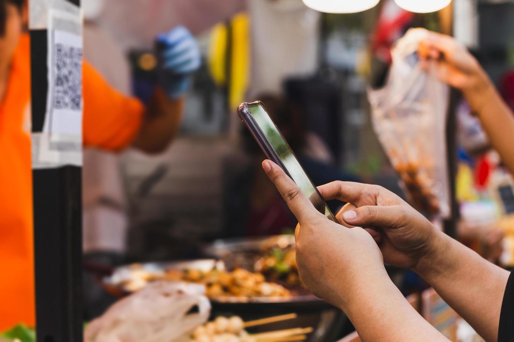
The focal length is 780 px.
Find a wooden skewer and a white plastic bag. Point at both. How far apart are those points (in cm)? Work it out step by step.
Wooden skewer: at (270, 320), depth ~ 130.4 cm
White plastic bag: at (414, 125), depth ~ 148.8 cm
Offset across the image ~ 43.5 cm
Depth offset = 148.8 - 130.4 = 18.4 cm
Distance = sqrt(offset across the image**2 + depth offset**2) = sqrt(43.5**2 + 18.4**2) = 47.2 cm
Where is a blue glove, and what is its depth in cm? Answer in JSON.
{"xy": [177, 60], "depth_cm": 178.5}
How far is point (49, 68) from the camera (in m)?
1.003
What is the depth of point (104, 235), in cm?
234.6
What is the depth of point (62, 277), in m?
1.000
